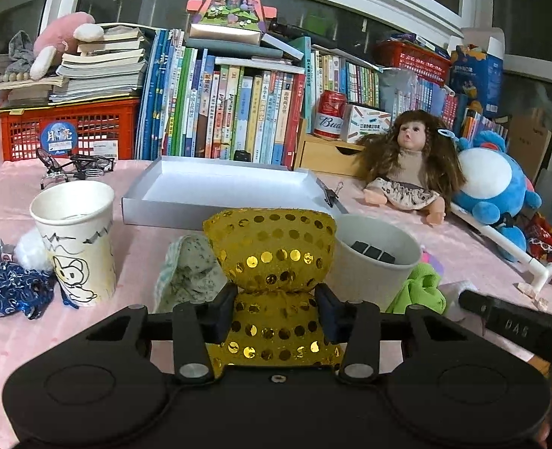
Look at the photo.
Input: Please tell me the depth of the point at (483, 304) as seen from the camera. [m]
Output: 0.162 meters
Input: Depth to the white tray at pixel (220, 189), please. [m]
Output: 0.469 meters
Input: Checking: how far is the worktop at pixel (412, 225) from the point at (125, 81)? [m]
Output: 0.623 meters
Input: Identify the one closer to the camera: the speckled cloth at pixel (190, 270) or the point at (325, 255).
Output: the point at (325, 255)
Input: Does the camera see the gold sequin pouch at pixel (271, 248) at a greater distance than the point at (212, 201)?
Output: nope
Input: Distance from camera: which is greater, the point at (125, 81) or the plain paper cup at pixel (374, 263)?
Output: the point at (125, 81)
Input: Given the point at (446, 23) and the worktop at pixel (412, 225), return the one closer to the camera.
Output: the worktop at pixel (412, 225)
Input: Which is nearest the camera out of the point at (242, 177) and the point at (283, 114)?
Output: the point at (242, 177)
